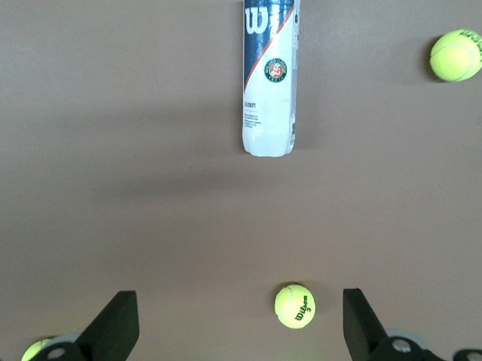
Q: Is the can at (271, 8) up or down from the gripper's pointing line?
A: up
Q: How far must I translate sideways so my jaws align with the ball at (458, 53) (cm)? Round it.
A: right 27 centimeters
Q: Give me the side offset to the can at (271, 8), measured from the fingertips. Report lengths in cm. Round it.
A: right 2 centimeters
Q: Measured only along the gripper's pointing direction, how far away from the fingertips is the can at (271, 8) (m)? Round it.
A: 0.28 meters
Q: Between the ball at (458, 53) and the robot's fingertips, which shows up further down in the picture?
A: the robot's fingertips
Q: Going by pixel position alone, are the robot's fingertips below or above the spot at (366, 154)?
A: below
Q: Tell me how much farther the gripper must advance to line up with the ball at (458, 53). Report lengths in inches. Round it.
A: 12 inches
